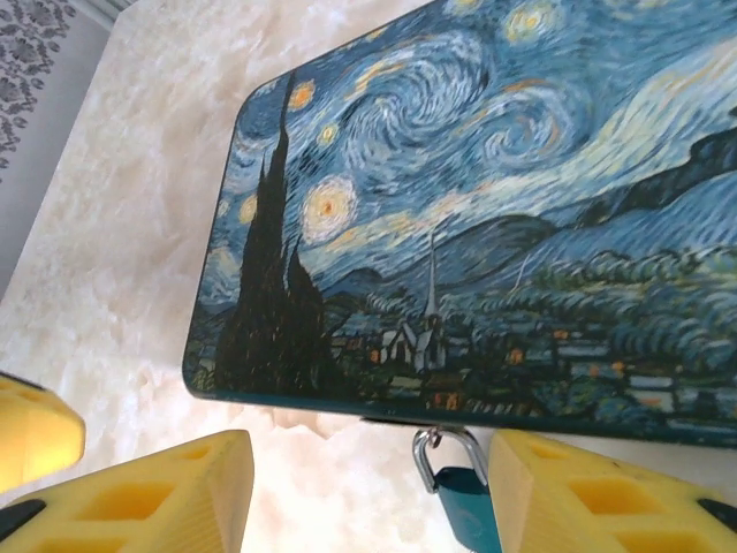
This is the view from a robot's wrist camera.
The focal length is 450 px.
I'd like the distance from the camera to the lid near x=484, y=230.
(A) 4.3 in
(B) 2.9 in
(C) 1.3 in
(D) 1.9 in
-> A
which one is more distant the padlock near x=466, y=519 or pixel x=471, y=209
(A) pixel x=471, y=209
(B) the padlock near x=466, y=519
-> B
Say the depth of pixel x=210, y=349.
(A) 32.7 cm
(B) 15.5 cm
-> B
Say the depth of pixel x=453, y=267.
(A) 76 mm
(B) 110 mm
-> B
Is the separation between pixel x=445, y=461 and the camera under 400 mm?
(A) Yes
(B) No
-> A
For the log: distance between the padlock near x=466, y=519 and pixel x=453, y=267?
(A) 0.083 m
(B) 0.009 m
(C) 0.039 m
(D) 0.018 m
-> A
